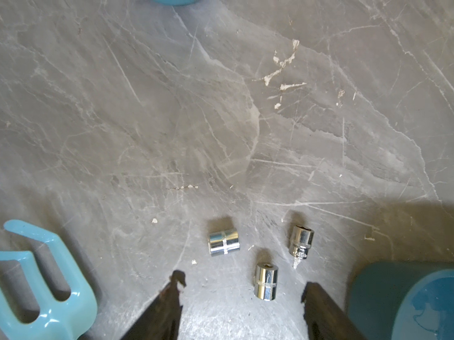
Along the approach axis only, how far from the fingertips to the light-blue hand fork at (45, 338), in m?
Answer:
0.027 m
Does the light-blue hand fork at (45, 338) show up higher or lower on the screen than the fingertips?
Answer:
lower
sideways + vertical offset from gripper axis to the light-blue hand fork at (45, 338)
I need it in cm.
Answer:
15.0 cm left, 8.7 cm down
